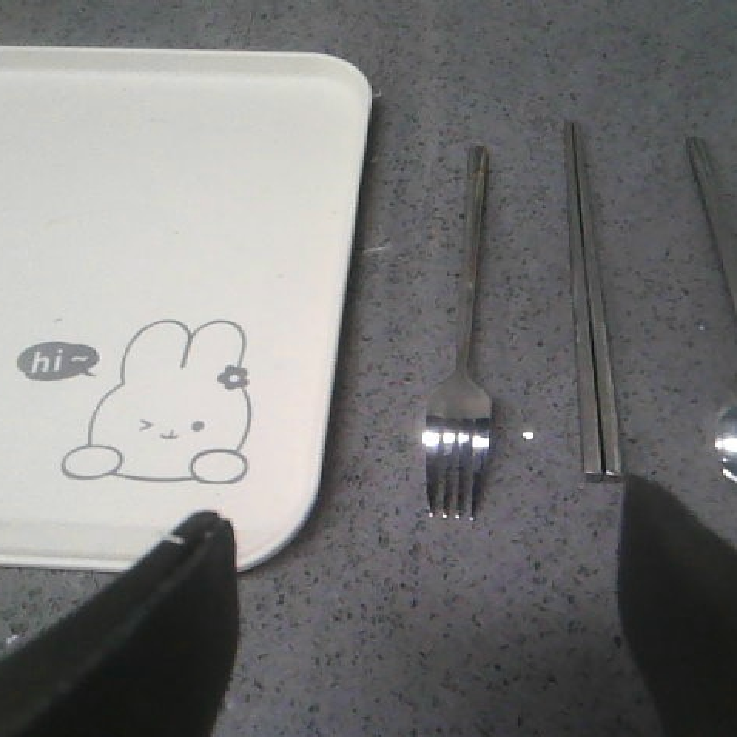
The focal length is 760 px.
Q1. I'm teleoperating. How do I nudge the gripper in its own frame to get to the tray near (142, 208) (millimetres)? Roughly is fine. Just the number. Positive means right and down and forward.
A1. (-130, -10, 249)

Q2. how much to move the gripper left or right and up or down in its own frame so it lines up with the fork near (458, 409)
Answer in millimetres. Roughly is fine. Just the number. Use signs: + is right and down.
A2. (11, 49)

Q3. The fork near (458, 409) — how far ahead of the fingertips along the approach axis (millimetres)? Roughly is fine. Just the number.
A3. 161

